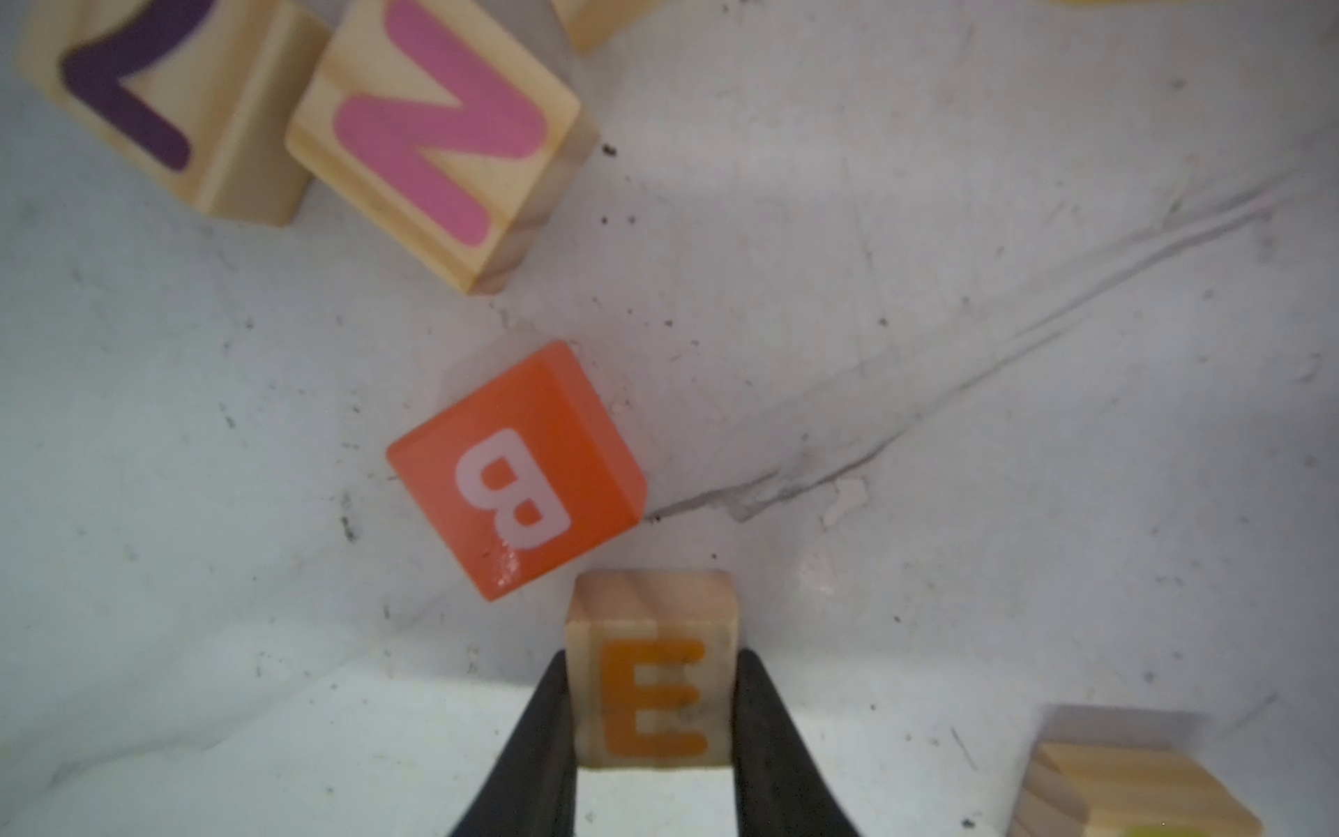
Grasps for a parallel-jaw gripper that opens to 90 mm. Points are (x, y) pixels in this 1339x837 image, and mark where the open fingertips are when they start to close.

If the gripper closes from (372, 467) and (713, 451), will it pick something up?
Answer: Yes

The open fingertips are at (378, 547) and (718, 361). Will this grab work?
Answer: Yes

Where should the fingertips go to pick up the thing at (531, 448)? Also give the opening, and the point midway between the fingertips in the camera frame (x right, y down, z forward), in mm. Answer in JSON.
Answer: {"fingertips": [[416, 526], [668, 385]], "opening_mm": 53, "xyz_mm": [-22, 8, 83]}

